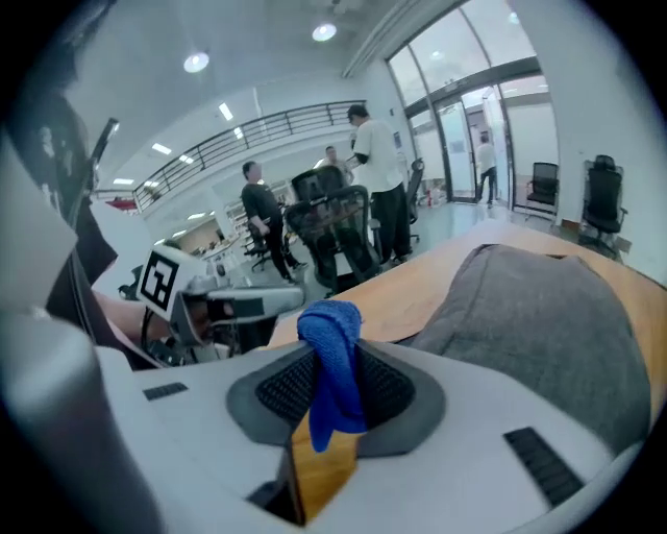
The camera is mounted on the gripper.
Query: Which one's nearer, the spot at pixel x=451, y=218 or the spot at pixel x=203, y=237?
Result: the spot at pixel x=451, y=218
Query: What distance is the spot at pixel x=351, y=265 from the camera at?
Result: 3 feet
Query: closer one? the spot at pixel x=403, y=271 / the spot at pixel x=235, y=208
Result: the spot at pixel x=403, y=271
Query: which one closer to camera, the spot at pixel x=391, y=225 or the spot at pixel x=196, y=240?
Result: the spot at pixel x=391, y=225
